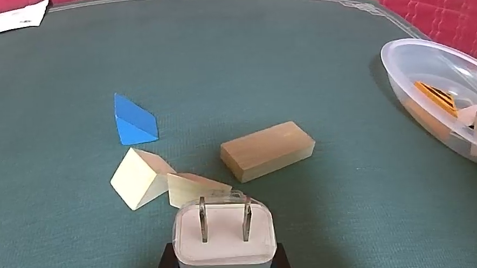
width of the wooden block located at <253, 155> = 2.9 cm
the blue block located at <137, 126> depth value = 22.0 cm
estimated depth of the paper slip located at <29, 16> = 42.3 cm
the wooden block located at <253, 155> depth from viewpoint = 20.8 cm
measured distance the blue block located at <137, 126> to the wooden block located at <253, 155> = 8.2 cm
